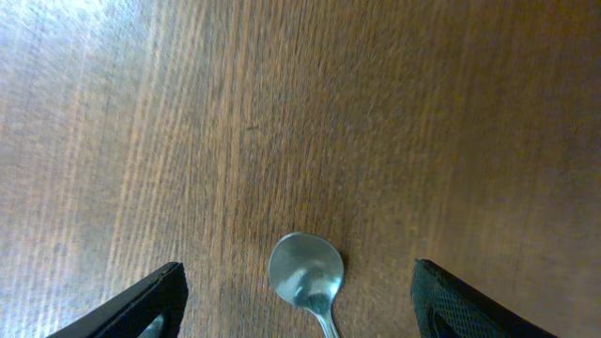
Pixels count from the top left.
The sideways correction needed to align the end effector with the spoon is 3 mm right.
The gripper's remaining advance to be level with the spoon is 20 mm.
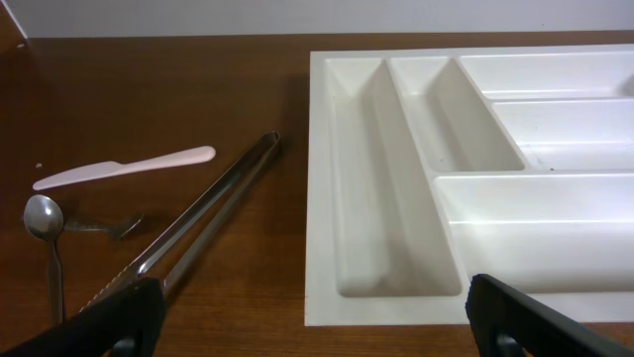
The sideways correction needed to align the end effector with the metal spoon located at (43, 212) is 231 mm left.
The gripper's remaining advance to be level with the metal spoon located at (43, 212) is 157 mm.
